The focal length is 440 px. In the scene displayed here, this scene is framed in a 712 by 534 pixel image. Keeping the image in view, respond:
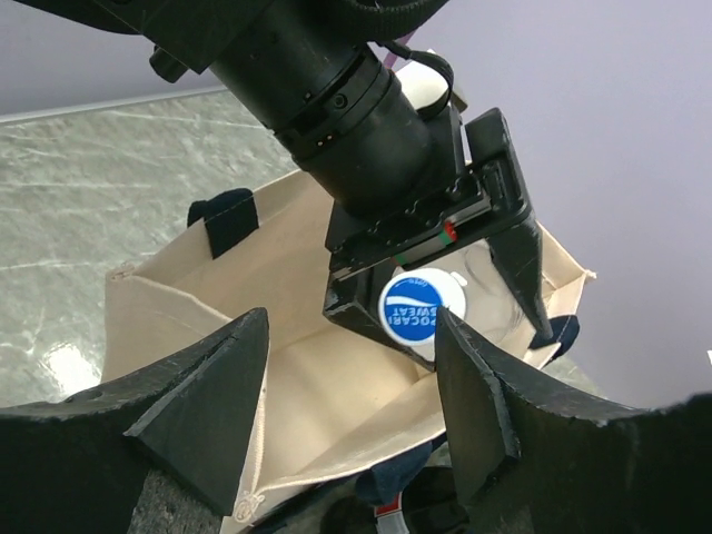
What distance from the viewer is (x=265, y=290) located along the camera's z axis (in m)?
0.371

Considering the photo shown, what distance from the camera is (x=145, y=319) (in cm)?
20.3

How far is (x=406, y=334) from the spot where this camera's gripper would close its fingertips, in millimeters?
30

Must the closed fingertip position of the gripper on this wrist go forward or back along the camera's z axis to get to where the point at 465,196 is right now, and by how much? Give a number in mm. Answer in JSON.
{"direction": "forward", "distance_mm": 26}

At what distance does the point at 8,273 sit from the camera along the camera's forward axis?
0.400 m

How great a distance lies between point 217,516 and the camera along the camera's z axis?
10.1cm

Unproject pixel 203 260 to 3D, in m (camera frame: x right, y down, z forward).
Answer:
(-0.087, -0.002, 0.235)

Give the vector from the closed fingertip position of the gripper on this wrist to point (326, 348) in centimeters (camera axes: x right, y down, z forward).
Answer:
(-3.9, 8.0, 36.2)

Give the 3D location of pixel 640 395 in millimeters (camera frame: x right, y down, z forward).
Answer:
(434, 206, 680)

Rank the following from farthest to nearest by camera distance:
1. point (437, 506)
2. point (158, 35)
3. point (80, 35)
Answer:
point (80, 35)
point (437, 506)
point (158, 35)

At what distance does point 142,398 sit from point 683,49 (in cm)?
65.1

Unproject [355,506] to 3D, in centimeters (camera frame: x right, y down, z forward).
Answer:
(-0.8, 20.2, 36.3)

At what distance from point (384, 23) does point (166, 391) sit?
5.55 inches

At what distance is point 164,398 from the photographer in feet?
0.248

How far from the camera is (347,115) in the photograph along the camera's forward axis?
173 mm

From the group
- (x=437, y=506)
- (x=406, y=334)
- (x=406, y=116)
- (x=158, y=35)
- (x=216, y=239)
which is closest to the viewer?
(x=158, y=35)

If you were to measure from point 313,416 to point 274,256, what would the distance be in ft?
0.710

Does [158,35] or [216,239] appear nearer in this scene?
[158,35]

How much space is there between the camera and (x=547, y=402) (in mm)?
72

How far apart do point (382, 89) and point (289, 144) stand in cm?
4.4

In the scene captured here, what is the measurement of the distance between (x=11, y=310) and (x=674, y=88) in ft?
2.441

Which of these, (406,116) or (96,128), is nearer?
(406,116)

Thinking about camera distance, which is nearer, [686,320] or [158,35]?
[158,35]

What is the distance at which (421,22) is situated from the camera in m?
0.161

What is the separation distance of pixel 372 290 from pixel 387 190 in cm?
5.5

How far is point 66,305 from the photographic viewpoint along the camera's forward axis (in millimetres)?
407

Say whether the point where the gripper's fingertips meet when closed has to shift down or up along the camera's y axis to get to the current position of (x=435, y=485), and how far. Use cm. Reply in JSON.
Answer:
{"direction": "down", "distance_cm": 13.1}
